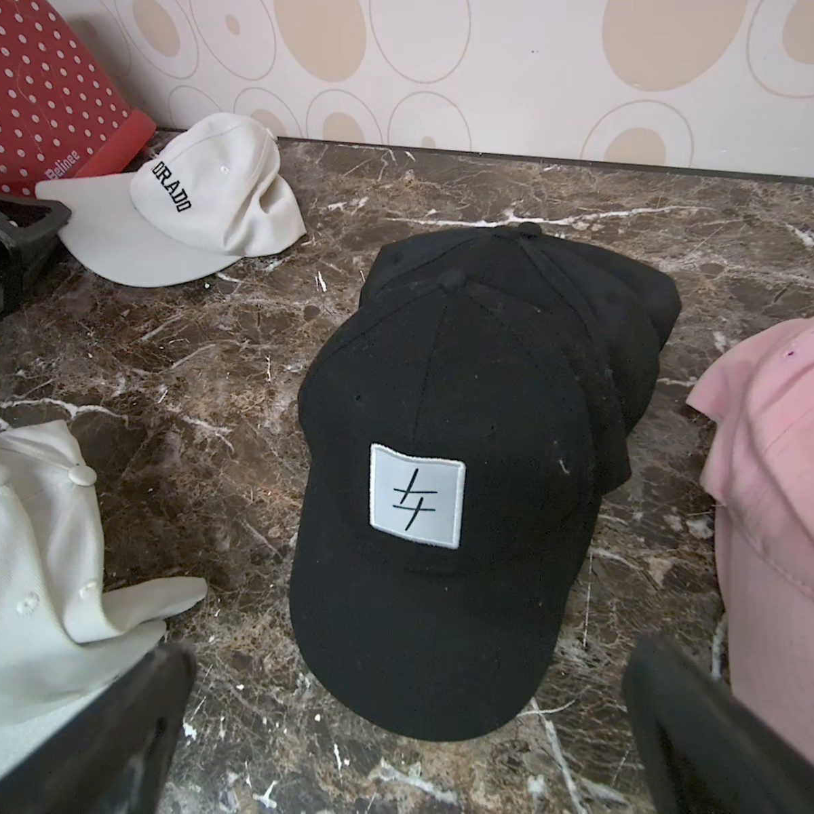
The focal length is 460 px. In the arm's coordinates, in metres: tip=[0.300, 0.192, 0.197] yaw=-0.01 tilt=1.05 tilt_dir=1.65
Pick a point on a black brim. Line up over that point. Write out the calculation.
Black brim: at (409, 705)
Going straight down, the gripper lands at: (463, 699)
Gap right in the picture ≈ -0.028 m
Gap up in the picture ≈ -0.002 m
Picture right, in the arm's axes = (cos(yaw), sin(yaw)) = (cos(-0.01), sin(-0.01)) = (1.000, -0.010)
Picture up, in the arm's axes = (-sin(yaw), cos(yaw)) = (0.010, 1.000)
Move = gap right × picture right + gap up × picture up = -0.028 × (1.000, -0.010) + (-0.002) × (0.010, 1.000) = (-0.028, -0.002) m
New position = tip + move = (0.300, 0.192) + (-0.028, -0.002) = (0.272, 0.190) m
Distance to move = √((-0.028)² + (-0.002)²) = 0.028 m
Lined up before the move (within 0.02 m)? 0.028 ≥ 0.02, so no
